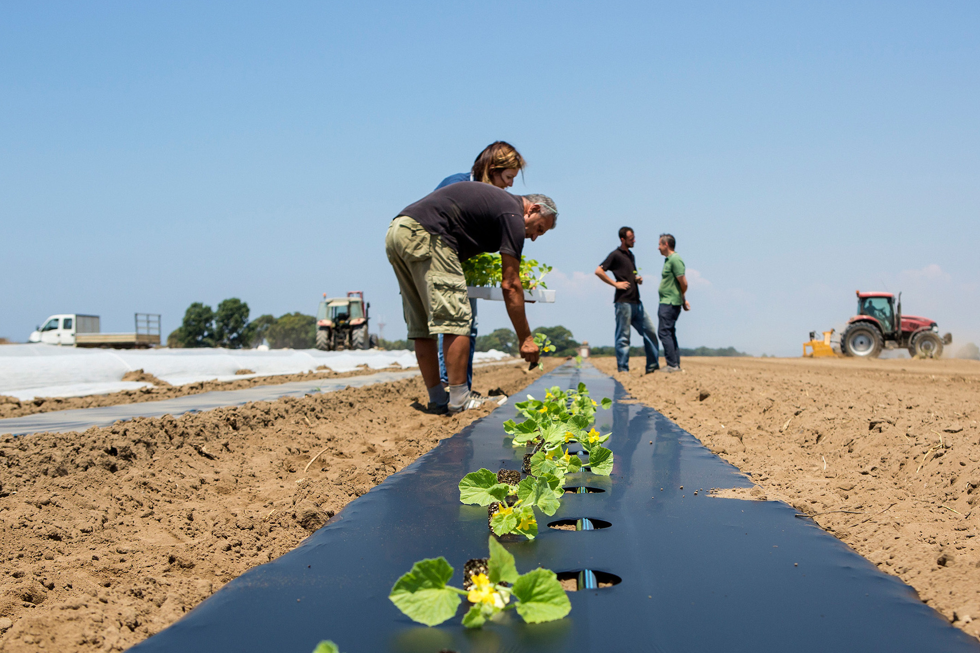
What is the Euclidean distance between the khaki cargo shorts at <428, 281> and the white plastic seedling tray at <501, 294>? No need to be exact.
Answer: 0.9 m
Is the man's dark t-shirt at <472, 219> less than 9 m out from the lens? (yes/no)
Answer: Yes
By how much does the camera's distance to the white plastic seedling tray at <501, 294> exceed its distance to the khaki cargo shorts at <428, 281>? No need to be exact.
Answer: 0.9 m
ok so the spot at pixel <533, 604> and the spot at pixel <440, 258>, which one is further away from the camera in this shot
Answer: The spot at pixel <440, 258>
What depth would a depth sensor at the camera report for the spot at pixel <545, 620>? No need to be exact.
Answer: 1.8 m
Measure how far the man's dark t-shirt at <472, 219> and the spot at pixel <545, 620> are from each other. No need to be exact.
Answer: 2.8 m
